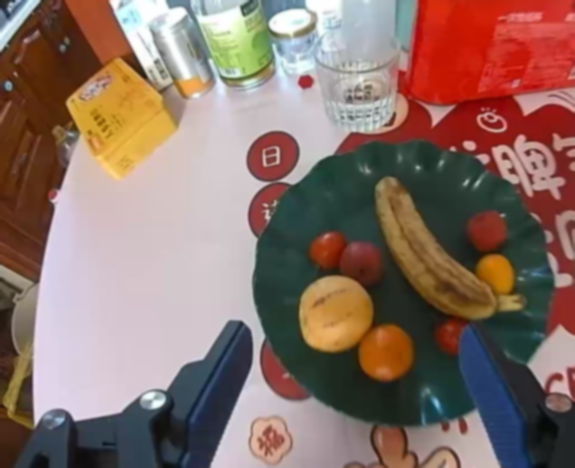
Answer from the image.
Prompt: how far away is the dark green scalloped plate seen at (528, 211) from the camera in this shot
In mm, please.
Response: Roughly 263 mm from the viewpoint.

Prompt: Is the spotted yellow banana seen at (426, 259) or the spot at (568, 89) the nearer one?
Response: The spotted yellow banana seen at (426, 259) sits closer.

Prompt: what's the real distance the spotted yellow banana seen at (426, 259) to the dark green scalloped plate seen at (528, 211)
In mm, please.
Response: Around 111 mm.

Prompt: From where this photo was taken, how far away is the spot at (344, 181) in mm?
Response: Maybe 316 mm.

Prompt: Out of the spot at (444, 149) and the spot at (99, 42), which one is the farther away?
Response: It's the spot at (99, 42).

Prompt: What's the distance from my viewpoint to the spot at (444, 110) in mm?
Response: Estimated at 357 mm.

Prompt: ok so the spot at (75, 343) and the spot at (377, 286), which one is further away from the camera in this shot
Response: I think the spot at (75, 343).

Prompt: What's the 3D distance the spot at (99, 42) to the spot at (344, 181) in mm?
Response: About 410 mm, straight-line.

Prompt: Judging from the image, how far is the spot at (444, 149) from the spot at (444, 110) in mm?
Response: Estimated: 83 mm.

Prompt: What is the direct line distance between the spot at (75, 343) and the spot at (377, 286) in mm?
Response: Around 309 mm.

